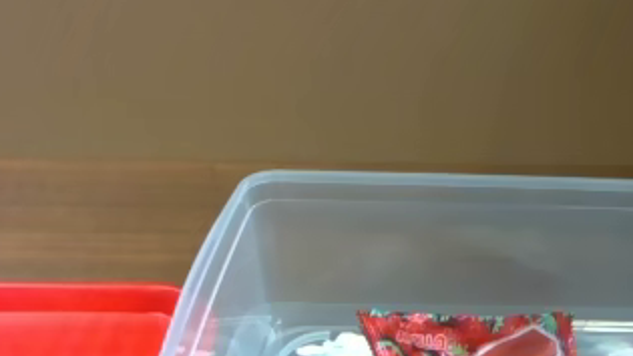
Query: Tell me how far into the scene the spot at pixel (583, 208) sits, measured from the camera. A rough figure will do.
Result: 360 mm
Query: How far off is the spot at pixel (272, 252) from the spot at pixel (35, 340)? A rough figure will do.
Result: 147 mm
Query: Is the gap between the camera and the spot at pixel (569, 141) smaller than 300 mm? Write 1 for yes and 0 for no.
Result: 0
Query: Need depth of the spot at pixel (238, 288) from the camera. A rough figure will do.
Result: 355 mm
